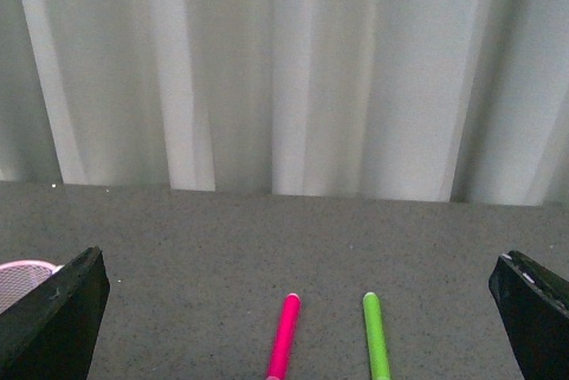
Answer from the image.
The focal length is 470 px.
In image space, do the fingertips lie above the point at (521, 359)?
Yes.
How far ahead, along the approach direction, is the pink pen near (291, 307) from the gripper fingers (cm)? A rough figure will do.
25 centimetres.
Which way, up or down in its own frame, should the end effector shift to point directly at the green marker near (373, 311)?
Down.
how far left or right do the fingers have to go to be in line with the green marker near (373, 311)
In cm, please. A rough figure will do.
Right by 10 centimetres.
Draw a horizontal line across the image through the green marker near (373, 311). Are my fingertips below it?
No.
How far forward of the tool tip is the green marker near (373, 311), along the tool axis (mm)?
238 millimetres.
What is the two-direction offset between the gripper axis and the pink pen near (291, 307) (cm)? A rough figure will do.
Right by 3 centimetres; down by 28 centimetres.
